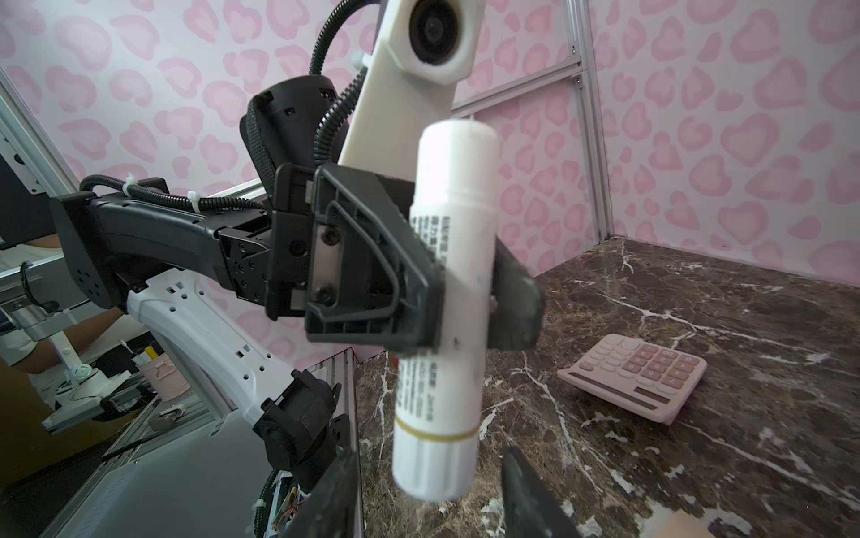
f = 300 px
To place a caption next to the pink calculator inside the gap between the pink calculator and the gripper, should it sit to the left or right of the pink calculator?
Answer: left
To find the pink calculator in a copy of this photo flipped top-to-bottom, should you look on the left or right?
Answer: right
